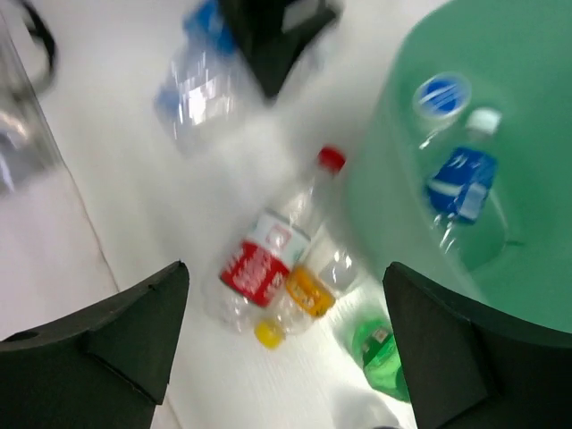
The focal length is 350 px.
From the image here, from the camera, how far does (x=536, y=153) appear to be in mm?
348

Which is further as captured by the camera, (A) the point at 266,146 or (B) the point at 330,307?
(A) the point at 266,146

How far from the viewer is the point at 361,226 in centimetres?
40.2

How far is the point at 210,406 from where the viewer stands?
0.395 m

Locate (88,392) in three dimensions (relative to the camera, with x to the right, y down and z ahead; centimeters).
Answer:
(-4.4, 3.8, 7.5)

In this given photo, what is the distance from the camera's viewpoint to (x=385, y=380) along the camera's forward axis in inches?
11.67

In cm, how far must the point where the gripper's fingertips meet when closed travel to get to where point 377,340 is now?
21.2

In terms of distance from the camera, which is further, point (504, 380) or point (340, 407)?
point (340, 407)

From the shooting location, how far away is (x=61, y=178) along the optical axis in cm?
42.3

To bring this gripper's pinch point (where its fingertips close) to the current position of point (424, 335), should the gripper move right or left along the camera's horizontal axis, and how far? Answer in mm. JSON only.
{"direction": "right", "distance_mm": 42}

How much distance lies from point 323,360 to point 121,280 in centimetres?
25.4

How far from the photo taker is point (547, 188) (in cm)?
35.1

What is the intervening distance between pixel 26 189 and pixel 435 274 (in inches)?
18.18

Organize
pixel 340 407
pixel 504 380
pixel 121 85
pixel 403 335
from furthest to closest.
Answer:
pixel 121 85, pixel 340 407, pixel 403 335, pixel 504 380

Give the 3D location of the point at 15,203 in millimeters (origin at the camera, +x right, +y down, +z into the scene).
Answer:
(-332, -19, 417)

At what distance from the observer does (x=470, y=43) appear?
8.74 inches

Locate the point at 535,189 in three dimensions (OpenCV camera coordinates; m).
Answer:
(0.256, -0.031, 0.366)

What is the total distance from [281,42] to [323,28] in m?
0.041

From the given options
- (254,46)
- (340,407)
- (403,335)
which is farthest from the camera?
(340,407)

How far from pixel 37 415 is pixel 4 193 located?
46.9cm

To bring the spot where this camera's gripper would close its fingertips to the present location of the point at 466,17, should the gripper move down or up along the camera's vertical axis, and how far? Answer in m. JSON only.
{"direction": "up", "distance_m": 0.133}

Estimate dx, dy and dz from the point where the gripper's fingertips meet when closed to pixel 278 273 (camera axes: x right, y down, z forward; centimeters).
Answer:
(-1.2, 3.4, 21.4)

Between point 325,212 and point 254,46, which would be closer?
point 254,46

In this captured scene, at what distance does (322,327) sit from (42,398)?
1.202ft

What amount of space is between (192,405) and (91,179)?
294 mm

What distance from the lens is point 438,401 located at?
9.6 cm

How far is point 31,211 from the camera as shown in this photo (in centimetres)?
41.6
